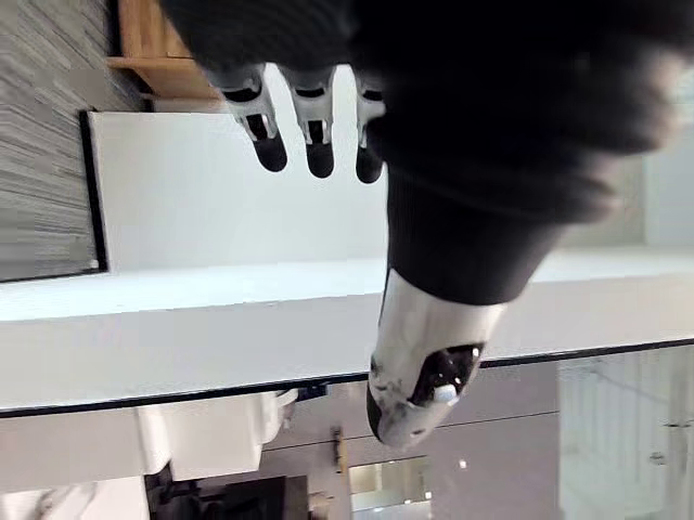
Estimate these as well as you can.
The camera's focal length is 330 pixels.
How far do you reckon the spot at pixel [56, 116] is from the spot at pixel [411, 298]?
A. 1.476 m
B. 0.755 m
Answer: A. 1.476 m
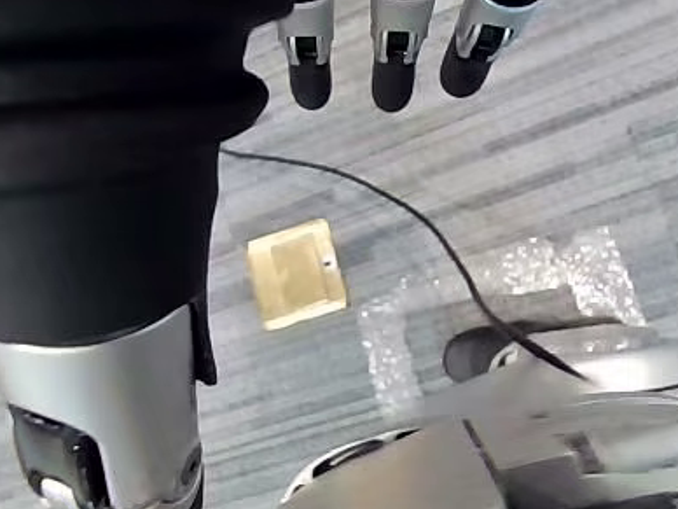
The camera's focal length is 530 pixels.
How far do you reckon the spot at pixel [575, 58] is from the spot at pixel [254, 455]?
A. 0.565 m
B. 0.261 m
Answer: A. 0.565 m
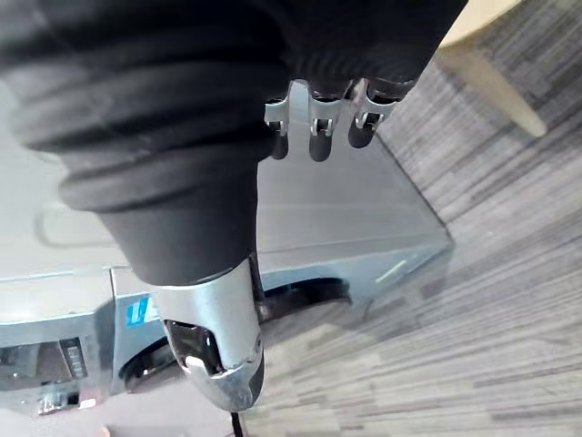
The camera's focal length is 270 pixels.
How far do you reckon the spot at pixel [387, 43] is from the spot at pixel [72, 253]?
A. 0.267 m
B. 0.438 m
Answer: A. 0.267 m
